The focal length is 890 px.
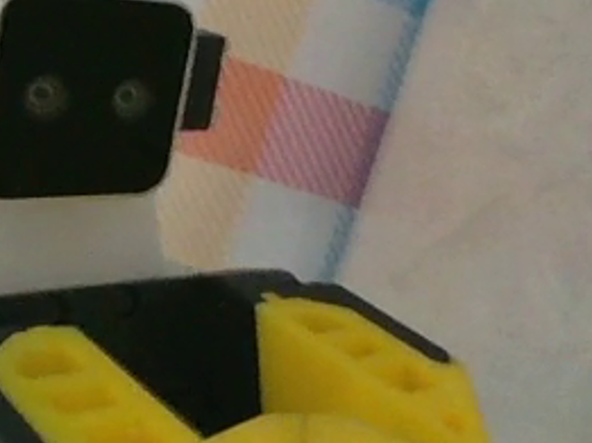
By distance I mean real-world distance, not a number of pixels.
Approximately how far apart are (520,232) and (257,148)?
0.299 m

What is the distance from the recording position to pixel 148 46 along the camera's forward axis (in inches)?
6.83

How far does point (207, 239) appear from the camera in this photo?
29.53 inches

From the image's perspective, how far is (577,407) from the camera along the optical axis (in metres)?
0.424

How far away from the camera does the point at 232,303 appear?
7.29 inches

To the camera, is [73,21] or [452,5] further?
[452,5]

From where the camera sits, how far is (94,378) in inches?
5.21

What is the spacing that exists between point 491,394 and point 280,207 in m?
0.316

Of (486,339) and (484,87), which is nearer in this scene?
(486,339)

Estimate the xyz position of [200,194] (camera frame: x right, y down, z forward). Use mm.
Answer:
(-79, -24, 741)

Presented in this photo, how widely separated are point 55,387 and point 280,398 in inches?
2.02

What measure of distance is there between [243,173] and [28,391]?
625mm

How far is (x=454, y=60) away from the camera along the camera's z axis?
0.630m

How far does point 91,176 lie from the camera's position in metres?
0.177

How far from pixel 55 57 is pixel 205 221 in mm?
584

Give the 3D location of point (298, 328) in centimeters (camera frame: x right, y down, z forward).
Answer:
(0.0, 1.9, 16.8)

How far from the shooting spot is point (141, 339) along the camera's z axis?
0.592 feet

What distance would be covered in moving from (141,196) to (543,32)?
0.403 m

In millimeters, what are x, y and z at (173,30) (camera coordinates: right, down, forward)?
(-24, -38, 175)

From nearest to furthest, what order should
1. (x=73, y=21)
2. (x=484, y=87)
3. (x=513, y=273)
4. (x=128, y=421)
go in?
(x=128, y=421)
(x=73, y=21)
(x=513, y=273)
(x=484, y=87)

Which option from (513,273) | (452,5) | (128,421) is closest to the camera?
(128,421)

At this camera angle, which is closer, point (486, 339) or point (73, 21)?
point (73, 21)

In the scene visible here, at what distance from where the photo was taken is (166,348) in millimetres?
184
